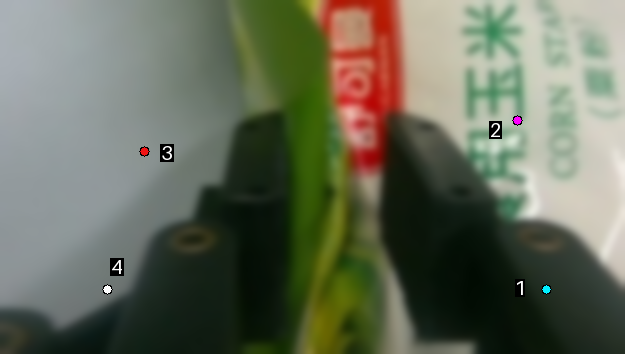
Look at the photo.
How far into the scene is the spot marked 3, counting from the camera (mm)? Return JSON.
{"estimate_mm": 118}
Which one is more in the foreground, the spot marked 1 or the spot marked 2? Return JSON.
{"estimate": "spot marked 1"}
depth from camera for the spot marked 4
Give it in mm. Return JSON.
{"estimate_mm": 106}
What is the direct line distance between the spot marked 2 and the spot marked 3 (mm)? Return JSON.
{"estimate_mm": 79}
